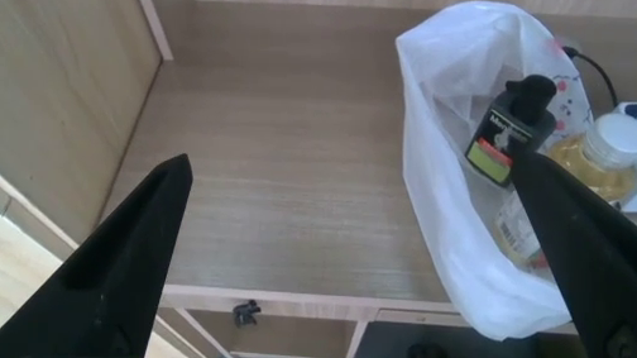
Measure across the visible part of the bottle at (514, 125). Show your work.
Actual span ≈ 6.1 cm
Endpoints: (489, 106), (539, 144)
Apparent span = √((539 - 489)² + (144 - 106)²) = 63 px
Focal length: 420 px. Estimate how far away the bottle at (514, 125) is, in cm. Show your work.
Depth = focal length · actual span / apparent span = 420 · 6.1 / 63 = 40.7 cm
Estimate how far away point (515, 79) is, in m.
0.492
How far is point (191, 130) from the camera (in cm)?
51.4
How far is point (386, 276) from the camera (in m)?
0.415
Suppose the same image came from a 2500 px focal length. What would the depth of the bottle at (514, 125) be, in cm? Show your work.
Depth = focal length · actual span / apparent span = 2500 · 6.1 / 63 = 242.1 cm
